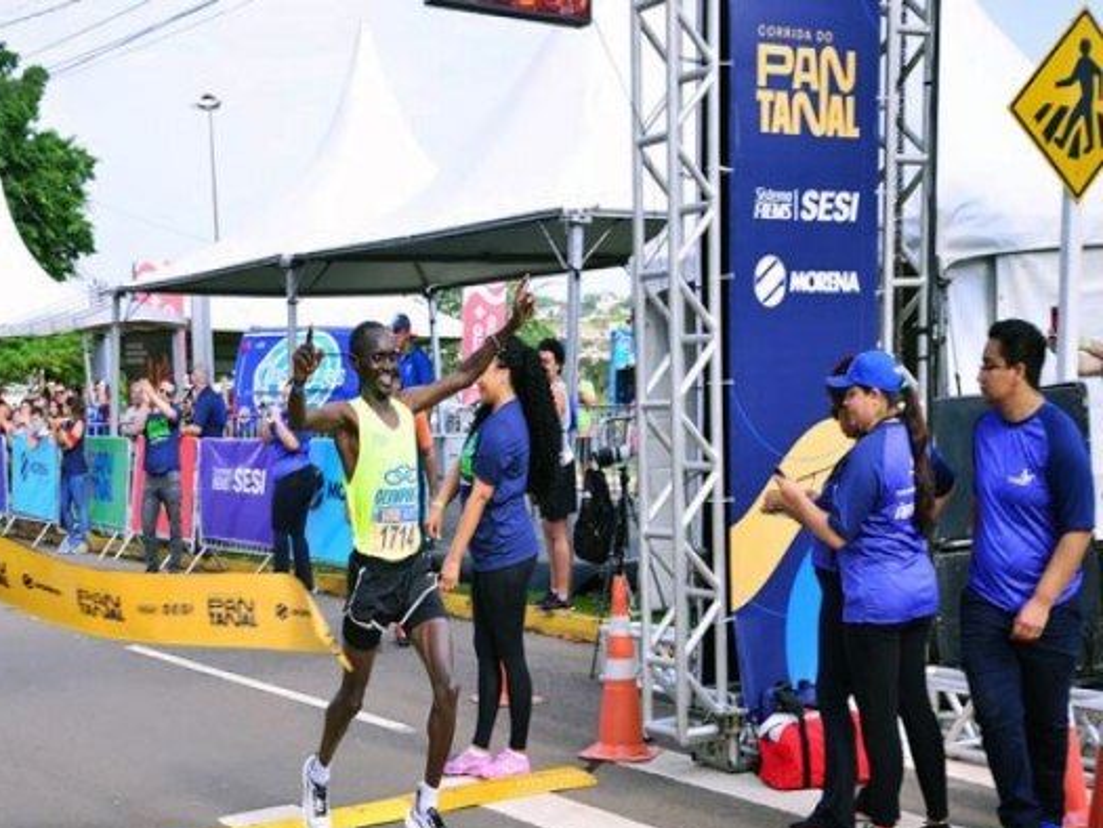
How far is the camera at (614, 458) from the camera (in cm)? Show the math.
Opposite edges: (590, 460), (632, 451)
Actual span ≈ 32.7 cm
Apparent span = √((632 - 590)² + (460 - 451)²) = 43 px
Focal length ≈ 1400 px
Distance from the camera = focal length × actual span / apparent span = 1400 × 32.7 / 43 = 1064.7 cm
